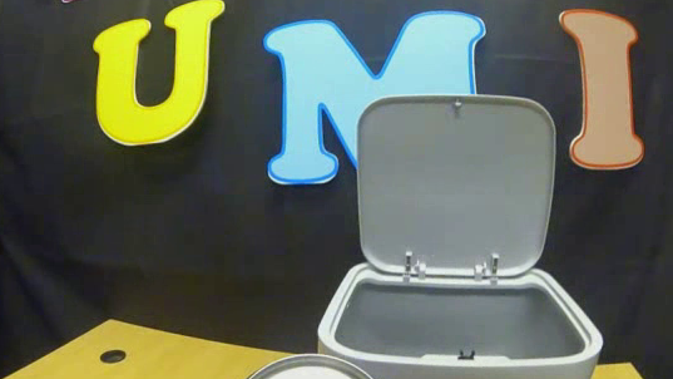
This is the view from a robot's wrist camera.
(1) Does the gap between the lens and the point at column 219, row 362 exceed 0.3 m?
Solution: yes
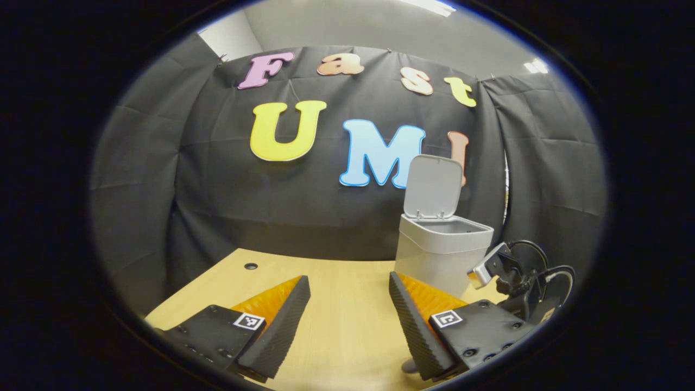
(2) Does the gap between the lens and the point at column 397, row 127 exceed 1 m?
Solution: no
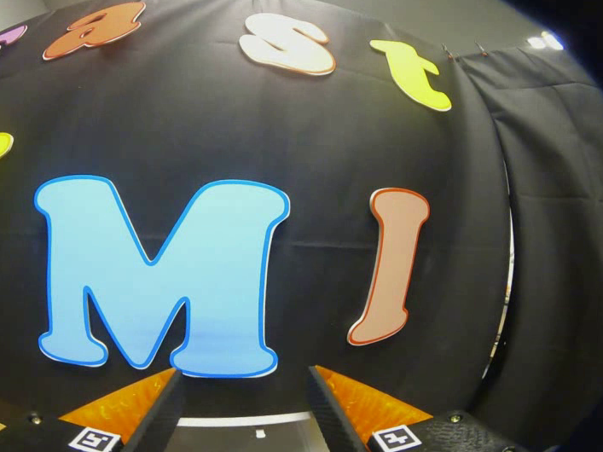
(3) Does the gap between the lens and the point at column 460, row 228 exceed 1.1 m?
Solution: no
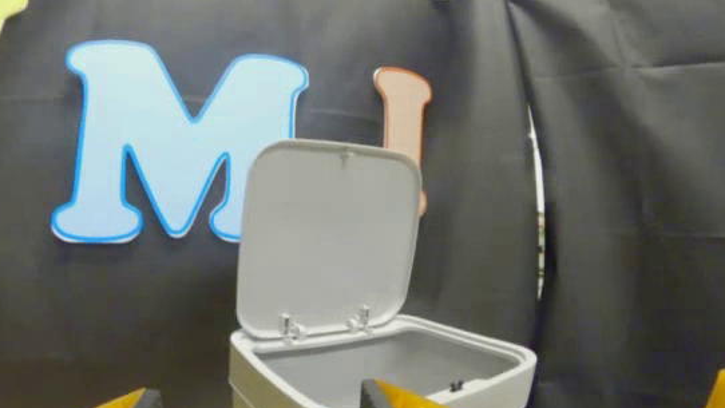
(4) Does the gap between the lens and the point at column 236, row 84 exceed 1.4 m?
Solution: no
